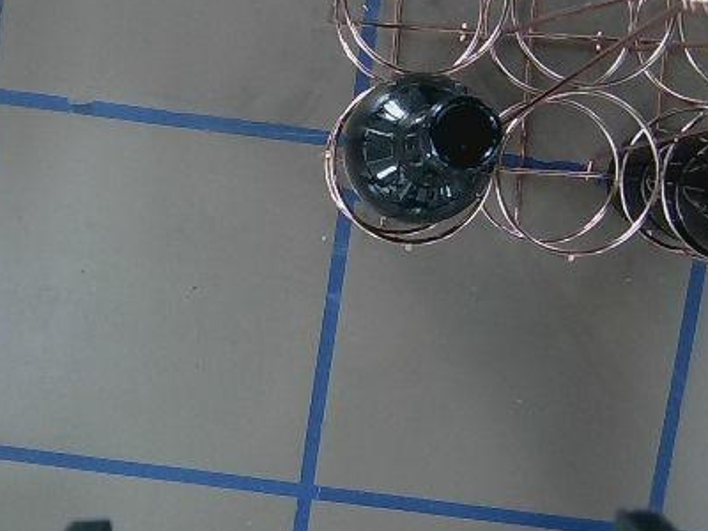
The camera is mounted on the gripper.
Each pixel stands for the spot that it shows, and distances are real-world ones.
Question: Distance of the spot at (223, 485) relative to the spot at (52, 517)? No need to be exact.
Answer: It comes to 120 mm.

Question: Looking at this photo, what's the depth of the spot at (294, 484)? No need to be exact.
Answer: I'd say 562 mm.

Question: Report the depth value at the spot at (687, 450). No need to be exact.
Answer: I'd estimate 574 mm.

Question: Camera-to-spot at (52, 517) range? No need to be exact.
Answer: I'd estimate 556 mm.

Question: Under 350 mm from the camera, the spot at (85, 406)?
Answer: Nope

Question: i need the depth for the spot at (347, 326)
No need to be exact.
Answer: Close to 550 mm.

Question: Find the distance between the spot at (68, 128) and the camera. No need to be exact.
Answer: 522 mm.

Question: How far from the camera would you say the spot at (223, 485) is? No need to be exact.
Answer: 560 mm, roughly.

